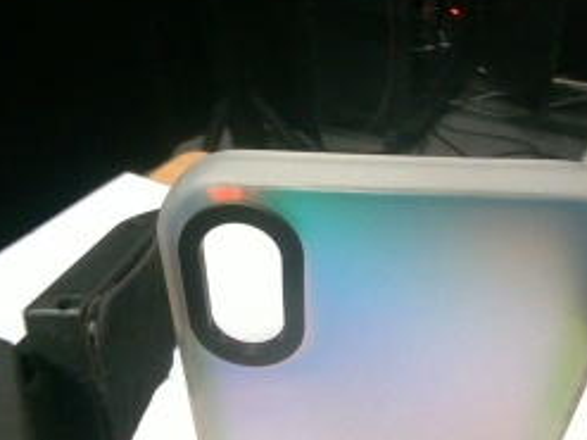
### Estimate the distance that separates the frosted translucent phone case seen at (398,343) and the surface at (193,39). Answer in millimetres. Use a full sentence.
The estimated distance from the surface at (193,39) to the frosted translucent phone case seen at (398,343) is 1483 millimetres.

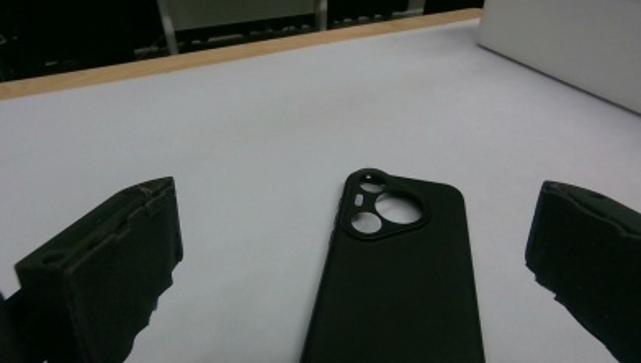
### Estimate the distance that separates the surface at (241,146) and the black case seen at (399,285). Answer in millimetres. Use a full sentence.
The estimated distance from the black case seen at (399,285) to the surface at (241,146) is 165 millimetres.

